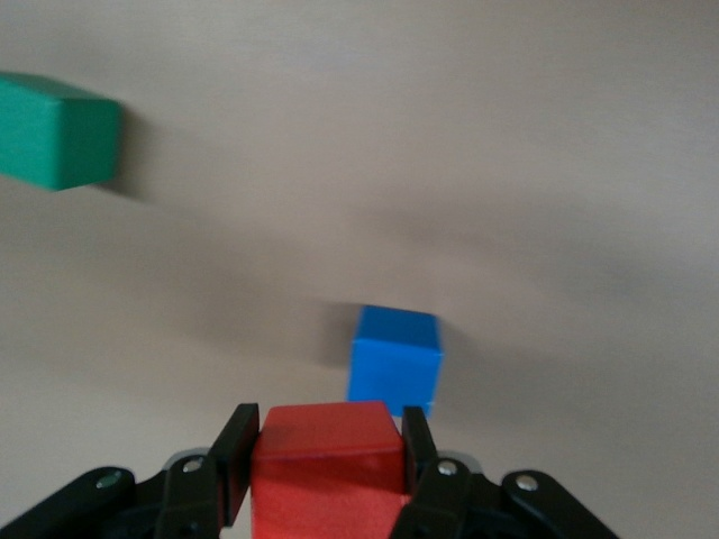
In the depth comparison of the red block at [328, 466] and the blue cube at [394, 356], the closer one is the red block.
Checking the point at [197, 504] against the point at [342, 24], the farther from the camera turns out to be the point at [342, 24].
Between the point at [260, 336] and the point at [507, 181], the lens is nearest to the point at [507, 181].
